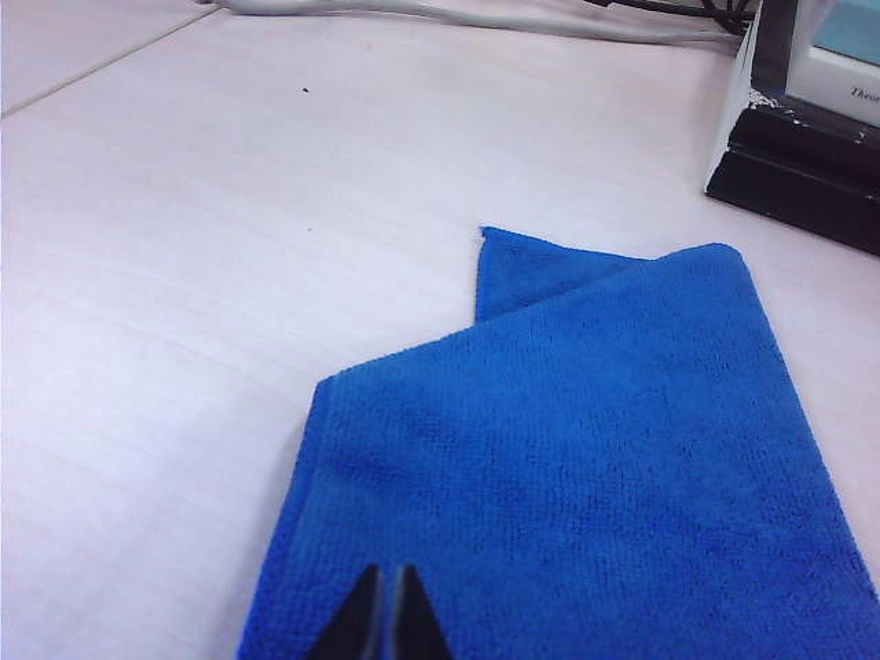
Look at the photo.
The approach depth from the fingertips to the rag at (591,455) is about 8.2 centimetres.
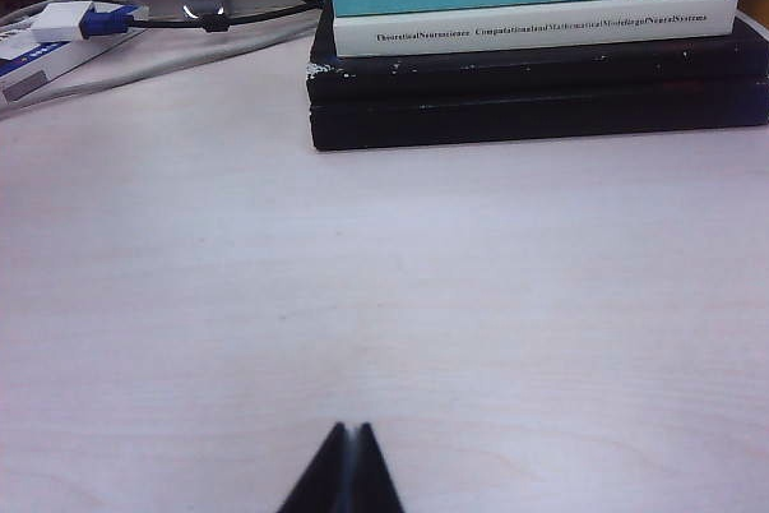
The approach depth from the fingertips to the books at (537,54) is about 29.8 centimetres.
